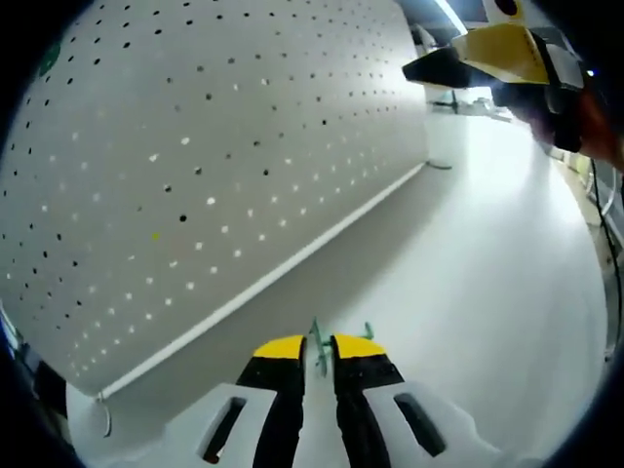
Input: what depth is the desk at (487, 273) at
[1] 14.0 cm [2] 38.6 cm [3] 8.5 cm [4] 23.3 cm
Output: [1] 14.0 cm
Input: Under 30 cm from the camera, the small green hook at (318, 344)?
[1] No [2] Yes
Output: [2] Yes
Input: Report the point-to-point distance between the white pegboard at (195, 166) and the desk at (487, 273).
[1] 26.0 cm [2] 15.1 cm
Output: [1] 26.0 cm
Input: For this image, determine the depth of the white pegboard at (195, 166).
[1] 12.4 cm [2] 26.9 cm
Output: [1] 12.4 cm
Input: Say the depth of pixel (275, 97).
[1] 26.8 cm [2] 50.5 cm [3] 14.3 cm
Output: [3] 14.3 cm
